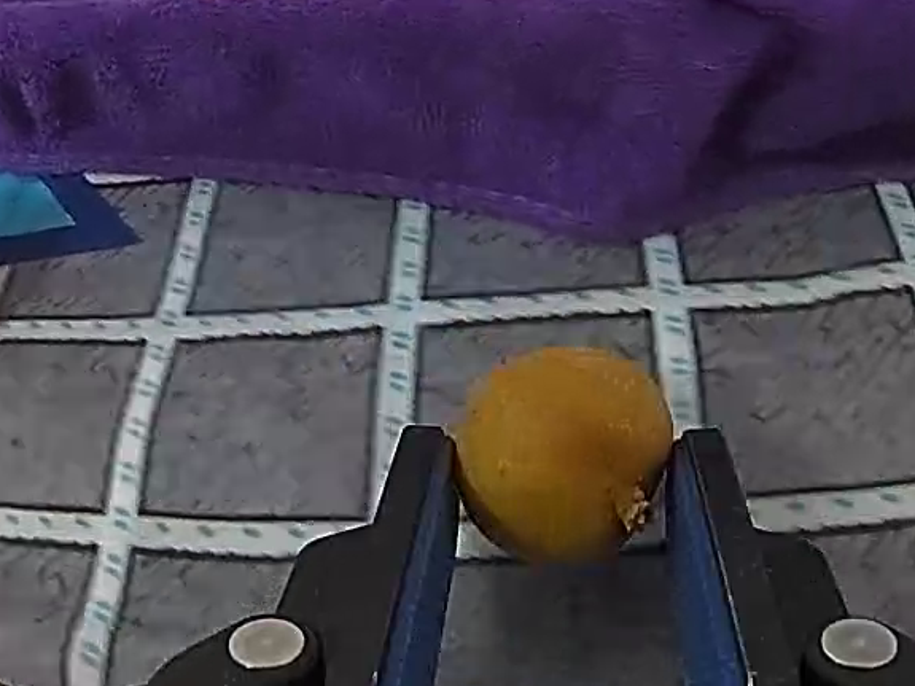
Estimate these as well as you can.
**Hey, how wide's the small yellowish fruit seen at (564, 449)? (in cm) Number only.**
2.4

**Can you see whether the purple towel seen at (158, 78) or the small yellowish fruit seen at (564, 449) is farther from the camera?**
purple towel

**What distance separates the checked bedspread seen at (864, 271) from the camera? (in cm) Number only.**
15.6

